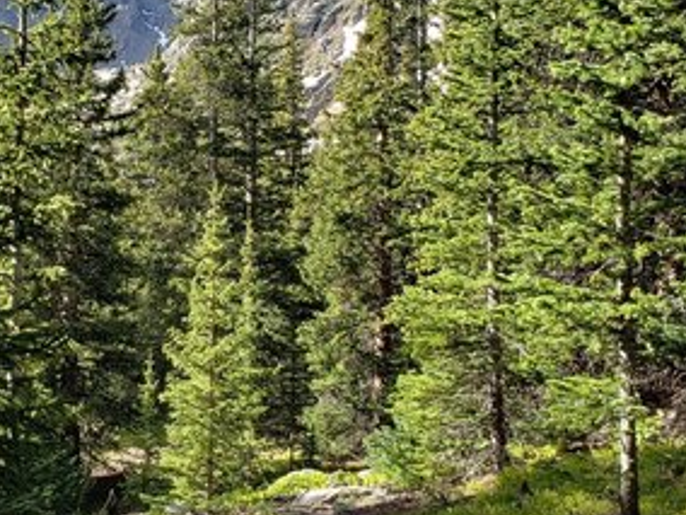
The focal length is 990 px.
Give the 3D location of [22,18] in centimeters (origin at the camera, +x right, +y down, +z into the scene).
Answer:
(-750, -564, 2221)

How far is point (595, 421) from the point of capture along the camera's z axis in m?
13.6

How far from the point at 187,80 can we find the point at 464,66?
25.3 meters

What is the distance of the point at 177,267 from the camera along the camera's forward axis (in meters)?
43.1

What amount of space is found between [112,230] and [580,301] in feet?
62.1

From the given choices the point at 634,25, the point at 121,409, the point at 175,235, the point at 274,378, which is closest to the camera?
the point at 634,25

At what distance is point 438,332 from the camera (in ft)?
70.6

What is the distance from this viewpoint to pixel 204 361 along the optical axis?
27.6m

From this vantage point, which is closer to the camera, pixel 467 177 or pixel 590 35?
pixel 590 35

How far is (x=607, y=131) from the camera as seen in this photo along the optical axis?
1358cm

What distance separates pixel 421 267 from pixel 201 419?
8357 mm

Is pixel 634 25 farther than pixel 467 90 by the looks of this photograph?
No

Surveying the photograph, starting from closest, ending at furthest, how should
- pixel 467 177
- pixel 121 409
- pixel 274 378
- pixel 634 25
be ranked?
pixel 634 25 → pixel 467 177 → pixel 121 409 → pixel 274 378

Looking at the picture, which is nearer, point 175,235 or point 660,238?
point 660,238

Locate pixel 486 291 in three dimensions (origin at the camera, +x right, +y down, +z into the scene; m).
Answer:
(2.84, 0.66, 21.96)

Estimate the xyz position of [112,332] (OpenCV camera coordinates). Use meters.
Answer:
(-6.52, 2.14, 27.61)

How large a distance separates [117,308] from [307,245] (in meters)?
10.8

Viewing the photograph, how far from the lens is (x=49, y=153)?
70.1ft

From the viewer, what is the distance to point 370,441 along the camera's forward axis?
24879mm

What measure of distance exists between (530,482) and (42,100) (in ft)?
40.3

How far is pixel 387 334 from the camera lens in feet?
110

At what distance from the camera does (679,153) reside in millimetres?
12661

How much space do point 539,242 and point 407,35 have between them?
82.1 ft
